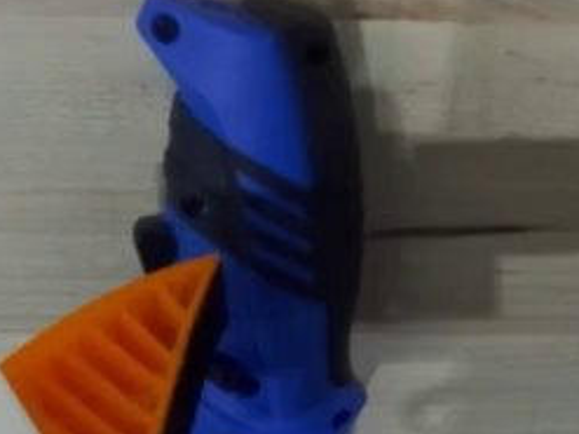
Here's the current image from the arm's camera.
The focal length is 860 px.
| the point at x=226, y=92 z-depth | 19 cm |
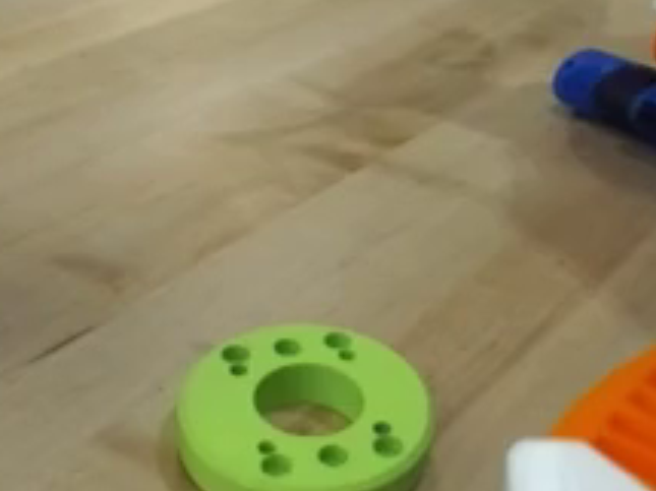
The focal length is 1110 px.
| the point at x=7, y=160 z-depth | 49 cm |
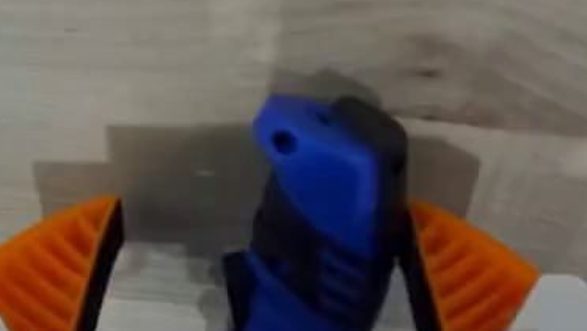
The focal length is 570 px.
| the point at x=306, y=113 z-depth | 18 cm |
